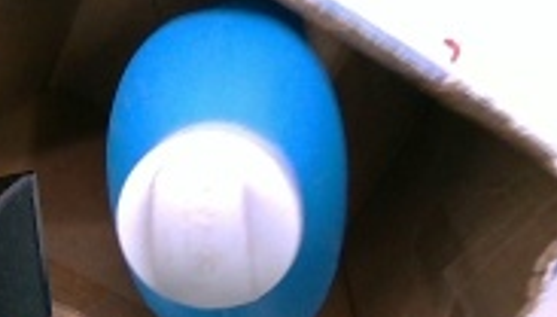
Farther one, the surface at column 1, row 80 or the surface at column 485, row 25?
surface at column 485, row 25

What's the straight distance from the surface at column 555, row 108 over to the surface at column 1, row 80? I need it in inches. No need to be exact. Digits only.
9

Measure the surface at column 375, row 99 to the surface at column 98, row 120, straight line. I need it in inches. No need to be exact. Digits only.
5

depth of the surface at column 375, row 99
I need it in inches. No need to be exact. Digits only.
12

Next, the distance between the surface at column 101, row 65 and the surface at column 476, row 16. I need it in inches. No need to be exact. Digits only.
7

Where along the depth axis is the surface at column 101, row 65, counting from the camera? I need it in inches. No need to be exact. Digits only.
12

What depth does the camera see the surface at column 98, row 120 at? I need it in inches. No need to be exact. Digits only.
11

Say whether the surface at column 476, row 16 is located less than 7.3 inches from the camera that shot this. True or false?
false

